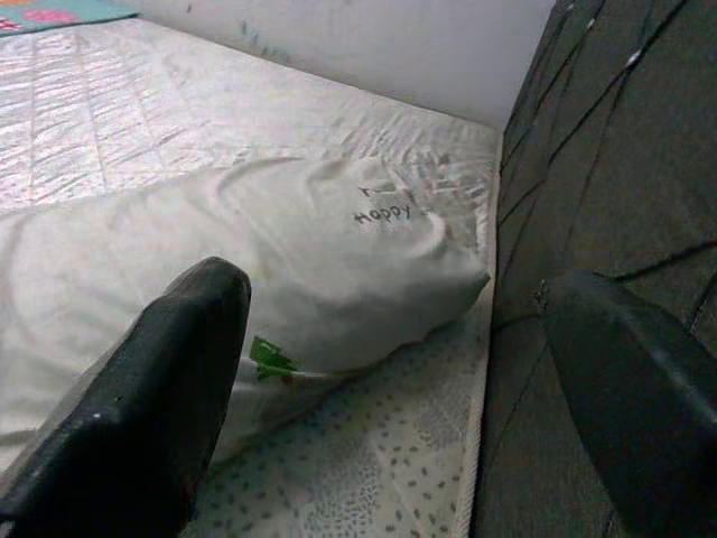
Say the depth of the small green tag at x=268, y=358. Roughly is fine. Answer in a sentence.
Seen from the camera, the small green tag at x=268, y=358 lies at a depth of 358 mm.
For this image, determine the depth of the spot at pixel x=476, y=218. Roughly is fine. Tell me briefly.
The spot at pixel x=476, y=218 sits 840 mm from the camera.
What is the true 3D distance from the spot at pixel x=44, y=136 to the spot at pixel x=336, y=307? Roughly is fine. Answer in a sentence.
A straight line from the spot at pixel x=44, y=136 to the spot at pixel x=336, y=307 would be 661 mm long.
